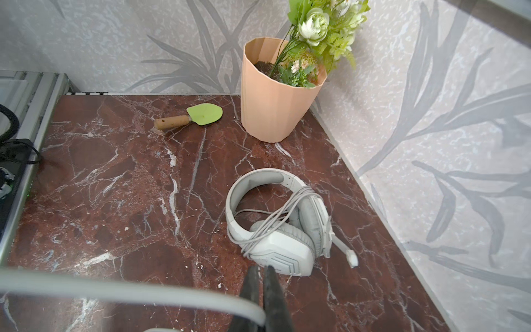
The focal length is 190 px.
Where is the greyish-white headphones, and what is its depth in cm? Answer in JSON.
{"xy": [281, 244], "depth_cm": 28.1}
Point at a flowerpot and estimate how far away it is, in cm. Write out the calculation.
Location: (275, 104)
Edges: (242, 70), (305, 113)
Size in the image = sqrt((305 - 242)^2 + (113 - 70)^2) = 76 px
Real size: about 17.1 cm
Distance = focal length * real size / size in the image = 190 * 17.1 / 76 = 42.8 cm
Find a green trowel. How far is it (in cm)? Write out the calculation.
Location: (205, 113)
Edges: (155, 127), (222, 109)
Size in the image = sqrt((222 - 155)^2 + (127 - 109)^2) = 69 px
Real size: about 19.0 cm
Distance = focal length * real size / size in the image = 190 * 19.0 / 69 = 52.3 cm
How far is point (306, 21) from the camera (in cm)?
35.1
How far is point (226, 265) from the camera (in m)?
0.338
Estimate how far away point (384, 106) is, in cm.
47.5
